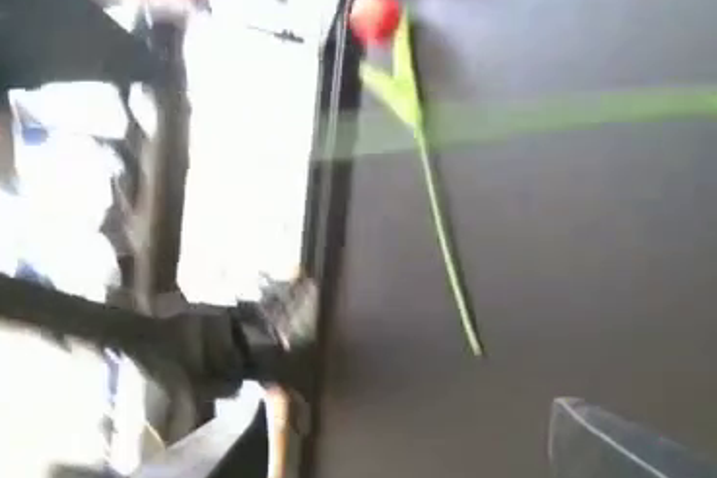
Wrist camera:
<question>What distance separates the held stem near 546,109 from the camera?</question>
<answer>14.6 inches</answer>
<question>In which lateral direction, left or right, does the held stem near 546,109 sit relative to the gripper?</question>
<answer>right</answer>
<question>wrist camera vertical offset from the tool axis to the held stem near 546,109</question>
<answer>1.6 inches up</answer>
